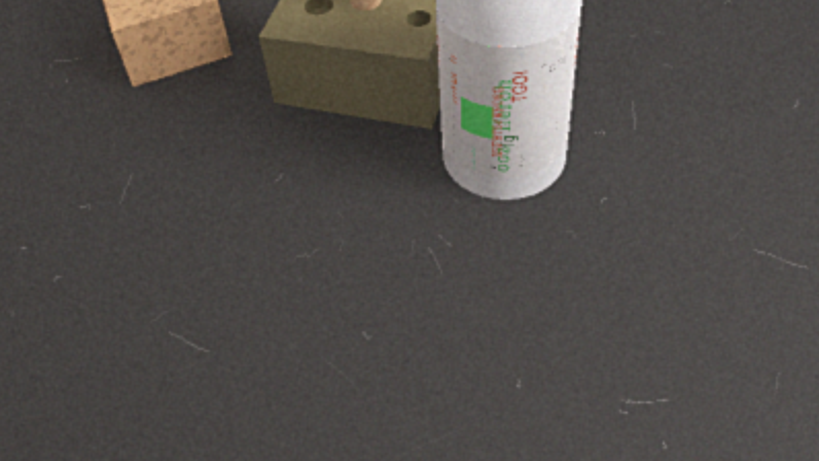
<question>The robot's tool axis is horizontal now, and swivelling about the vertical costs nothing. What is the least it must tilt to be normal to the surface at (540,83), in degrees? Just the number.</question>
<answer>0</answer>
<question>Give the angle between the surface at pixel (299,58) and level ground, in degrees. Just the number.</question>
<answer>90</answer>
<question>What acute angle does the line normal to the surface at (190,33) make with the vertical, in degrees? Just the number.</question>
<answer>90</answer>
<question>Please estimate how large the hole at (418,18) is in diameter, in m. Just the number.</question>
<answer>0.012</answer>
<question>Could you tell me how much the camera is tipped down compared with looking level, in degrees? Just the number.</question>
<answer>53</answer>
